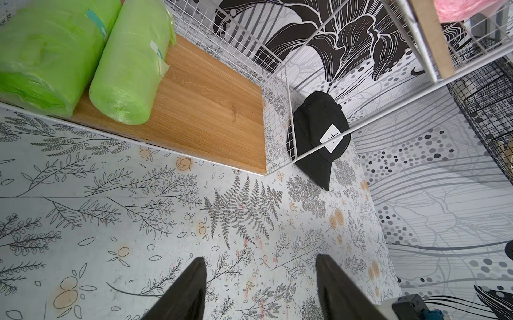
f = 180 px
Starting from the centre of the picture, which direction leads toward the green roll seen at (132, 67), left or right?
Left.
To keep clear of the green roll, which way should the gripper head, left or right, from the camera's view?
Right.
